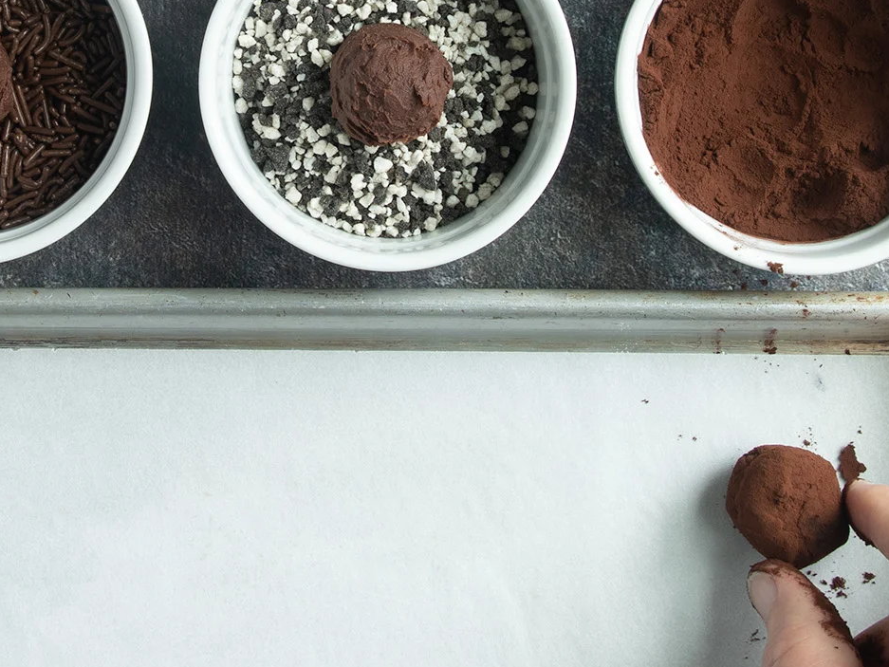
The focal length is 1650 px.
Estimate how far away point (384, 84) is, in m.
0.385
